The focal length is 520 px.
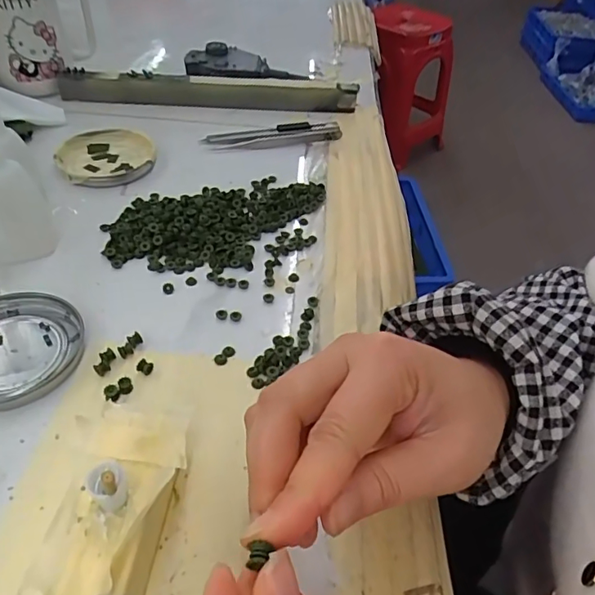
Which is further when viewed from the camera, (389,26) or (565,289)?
(389,26)

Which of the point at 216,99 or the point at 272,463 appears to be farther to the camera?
the point at 216,99

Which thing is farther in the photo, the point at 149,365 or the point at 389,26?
the point at 389,26

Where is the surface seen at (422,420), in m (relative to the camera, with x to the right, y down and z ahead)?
(0.048, 0.047, 0.197)

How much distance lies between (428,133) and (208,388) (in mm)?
1944

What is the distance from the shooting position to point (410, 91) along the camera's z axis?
5.974ft

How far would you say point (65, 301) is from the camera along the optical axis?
31.2 centimetres

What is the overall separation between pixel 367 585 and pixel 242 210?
0.897 ft

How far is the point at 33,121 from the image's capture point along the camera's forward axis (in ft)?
1.53

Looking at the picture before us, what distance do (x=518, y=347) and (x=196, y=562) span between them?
6.67 inches

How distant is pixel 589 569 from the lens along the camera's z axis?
21.1cm

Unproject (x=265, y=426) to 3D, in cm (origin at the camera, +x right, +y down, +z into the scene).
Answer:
(-1.1, 4.5, 17.9)

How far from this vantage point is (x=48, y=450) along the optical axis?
253 millimetres

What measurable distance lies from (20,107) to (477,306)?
0.45m

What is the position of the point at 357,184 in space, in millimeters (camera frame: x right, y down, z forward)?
(51, -96, 437)

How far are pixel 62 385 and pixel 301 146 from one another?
311 mm

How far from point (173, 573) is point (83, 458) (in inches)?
2.41

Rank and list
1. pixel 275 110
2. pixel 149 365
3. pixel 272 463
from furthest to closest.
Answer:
pixel 275 110 > pixel 149 365 > pixel 272 463

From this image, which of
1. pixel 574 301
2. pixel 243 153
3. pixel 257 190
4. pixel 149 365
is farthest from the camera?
pixel 243 153

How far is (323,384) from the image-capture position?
0.626 ft

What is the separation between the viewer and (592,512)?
0.22 meters

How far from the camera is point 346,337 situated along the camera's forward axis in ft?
0.71

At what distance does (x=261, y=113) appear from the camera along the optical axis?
523 millimetres
